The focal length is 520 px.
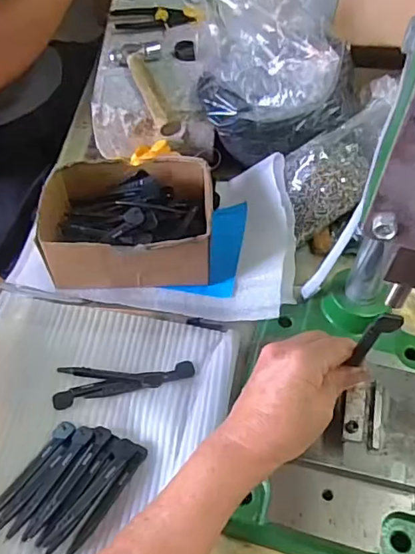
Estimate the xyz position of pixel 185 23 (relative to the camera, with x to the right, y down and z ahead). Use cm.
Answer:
(-2.8, -31.4, 68.2)

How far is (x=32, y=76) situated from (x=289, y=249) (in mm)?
547

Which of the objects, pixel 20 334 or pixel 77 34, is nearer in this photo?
pixel 20 334

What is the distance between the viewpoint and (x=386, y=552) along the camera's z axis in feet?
1.188

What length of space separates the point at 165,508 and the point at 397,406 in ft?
0.700

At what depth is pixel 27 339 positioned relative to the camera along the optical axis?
483 millimetres

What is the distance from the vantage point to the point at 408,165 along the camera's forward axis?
0.218m

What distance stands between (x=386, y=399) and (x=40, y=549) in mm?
288

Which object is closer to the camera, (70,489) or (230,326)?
(70,489)

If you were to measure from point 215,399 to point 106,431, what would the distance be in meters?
0.097

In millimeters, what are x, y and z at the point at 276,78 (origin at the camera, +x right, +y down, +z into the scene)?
(69, -195, 536)

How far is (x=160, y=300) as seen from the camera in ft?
1.695

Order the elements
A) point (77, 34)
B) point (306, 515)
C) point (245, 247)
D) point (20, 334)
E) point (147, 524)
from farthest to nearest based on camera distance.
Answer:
point (77, 34) > point (245, 247) > point (20, 334) > point (306, 515) > point (147, 524)

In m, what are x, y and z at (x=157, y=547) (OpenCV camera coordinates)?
(-0.027, 0.147, 0.273)

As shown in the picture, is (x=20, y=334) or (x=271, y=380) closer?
(x=271, y=380)

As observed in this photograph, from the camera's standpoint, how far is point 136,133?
2.016 ft

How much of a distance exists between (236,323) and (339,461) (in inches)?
6.80

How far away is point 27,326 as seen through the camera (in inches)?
19.36

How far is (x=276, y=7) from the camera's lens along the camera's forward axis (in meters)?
0.623

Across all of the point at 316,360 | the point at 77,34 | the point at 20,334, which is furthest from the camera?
the point at 77,34

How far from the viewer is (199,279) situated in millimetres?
517

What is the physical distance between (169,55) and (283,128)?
185 millimetres

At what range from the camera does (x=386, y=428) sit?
0.397 m
